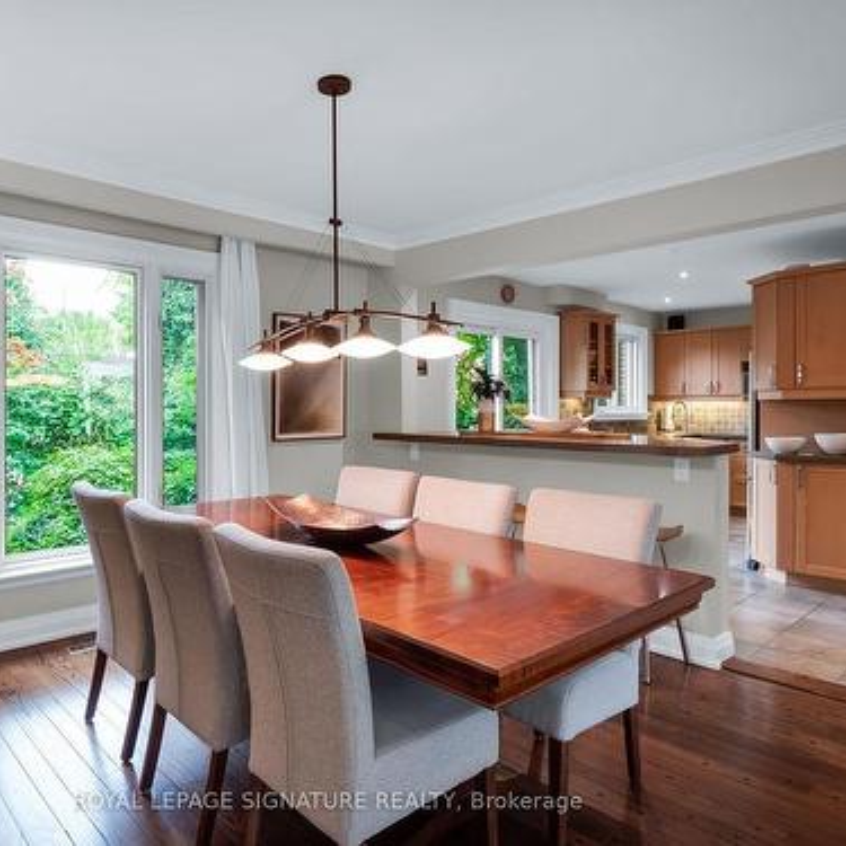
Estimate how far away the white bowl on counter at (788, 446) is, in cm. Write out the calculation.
Endpoints: (764, 443), (807, 441)
Real size ≈ 32.0 cm
Size in pixels = sqrt((807 - 764)^2 + (443 - 441)^2) = 43 px
Focal length ≈ 660 px
Depth = focal length * real size / size in pixels = 660 * 32.0 / 43 = 491.2 cm
